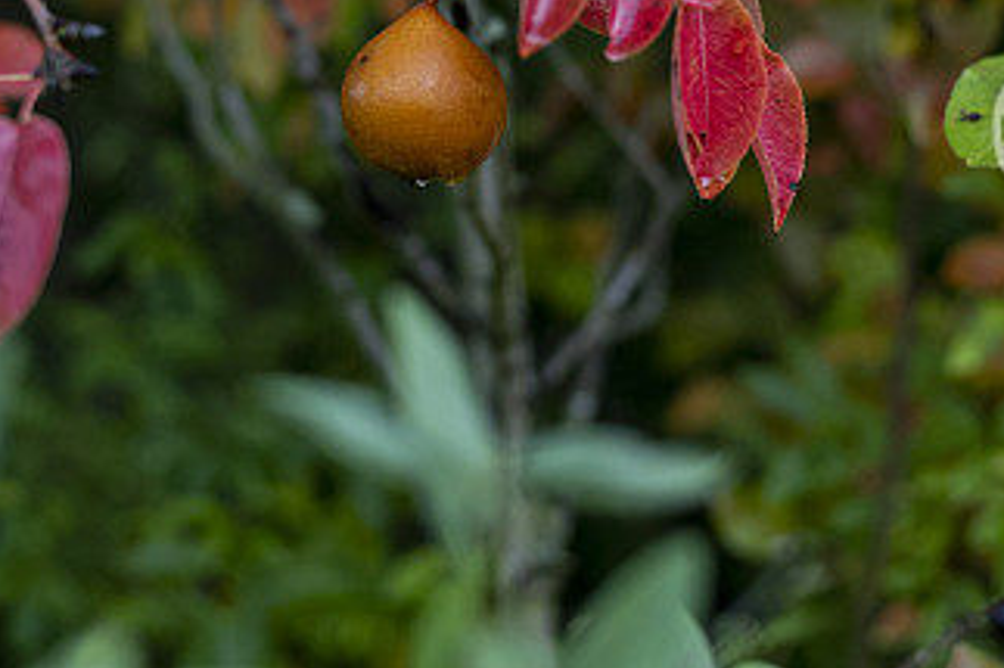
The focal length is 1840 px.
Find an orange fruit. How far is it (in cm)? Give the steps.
Location: (424, 100)
Edge pixels: (386, 29), (464, 175)
Apparent span = sqrt((464 - 386)^2 + (175 - 29)^2) = 166 px
Physical span: about 4.8 cm
Distance = focal length * physical span / apparent span = 1840 * 4.8 / 166 = 53.2 cm
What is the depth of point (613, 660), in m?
0.333
